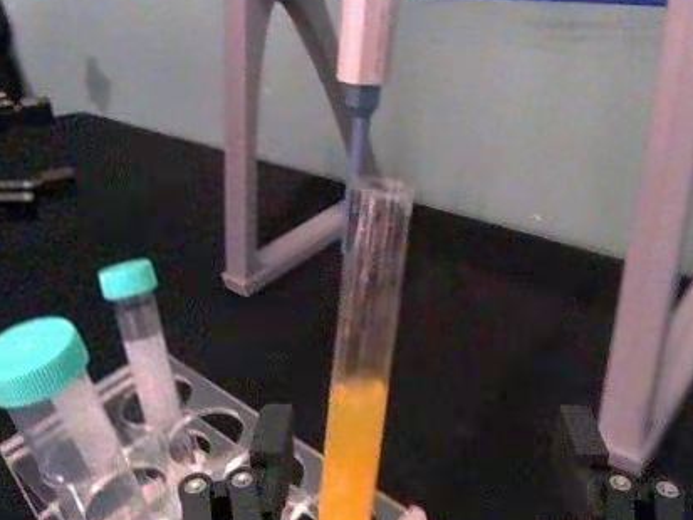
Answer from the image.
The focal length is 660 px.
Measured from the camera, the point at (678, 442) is 32 cm away.
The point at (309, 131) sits 63 cm from the camera.
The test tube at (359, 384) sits 20 cm from the camera.
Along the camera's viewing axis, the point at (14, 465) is 27 cm out.
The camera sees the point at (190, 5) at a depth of 66 cm.
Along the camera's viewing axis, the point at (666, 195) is 26 cm out.
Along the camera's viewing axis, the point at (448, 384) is 38 cm out.
